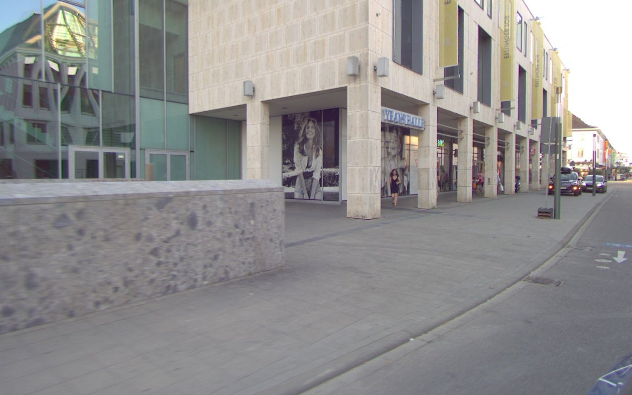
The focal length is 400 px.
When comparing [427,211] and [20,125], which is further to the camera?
[20,125]

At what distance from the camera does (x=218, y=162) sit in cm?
2006

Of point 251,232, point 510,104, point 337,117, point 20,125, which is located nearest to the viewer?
point 251,232

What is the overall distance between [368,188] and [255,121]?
5.74m

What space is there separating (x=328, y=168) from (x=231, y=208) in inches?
484

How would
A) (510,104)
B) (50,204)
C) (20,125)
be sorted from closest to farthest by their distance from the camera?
(50,204), (510,104), (20,125)

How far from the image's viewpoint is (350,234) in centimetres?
973

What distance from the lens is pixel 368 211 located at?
12.8 meters

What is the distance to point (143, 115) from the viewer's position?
1672cm

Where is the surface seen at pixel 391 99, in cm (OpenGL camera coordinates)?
(306, 383, -1624)

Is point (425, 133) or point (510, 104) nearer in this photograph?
point (425, 133)

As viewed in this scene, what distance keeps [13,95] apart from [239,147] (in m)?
29.7

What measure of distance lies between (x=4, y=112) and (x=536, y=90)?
161 feet

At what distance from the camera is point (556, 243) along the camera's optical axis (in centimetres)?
925

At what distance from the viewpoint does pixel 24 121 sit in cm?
3581

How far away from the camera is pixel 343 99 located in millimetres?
15997

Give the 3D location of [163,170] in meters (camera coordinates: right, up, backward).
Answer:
(-6.93, 1.17, -17.62)

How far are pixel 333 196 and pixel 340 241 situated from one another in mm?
9097

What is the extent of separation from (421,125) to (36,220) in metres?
14.4

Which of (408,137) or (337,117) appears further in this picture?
(408,137)

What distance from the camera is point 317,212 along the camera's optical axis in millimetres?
13958

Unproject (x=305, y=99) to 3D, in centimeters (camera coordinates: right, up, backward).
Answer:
(-41, 381, -1580)

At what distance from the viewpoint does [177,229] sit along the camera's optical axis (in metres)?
4.98
